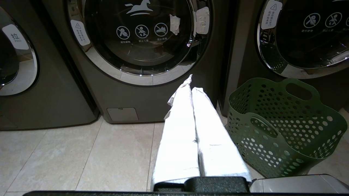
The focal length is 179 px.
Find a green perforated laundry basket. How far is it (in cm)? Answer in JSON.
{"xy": [283, 125], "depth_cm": 85.4}
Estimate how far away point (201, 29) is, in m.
0.703
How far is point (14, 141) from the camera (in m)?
1.083
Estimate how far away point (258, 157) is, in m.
0.736
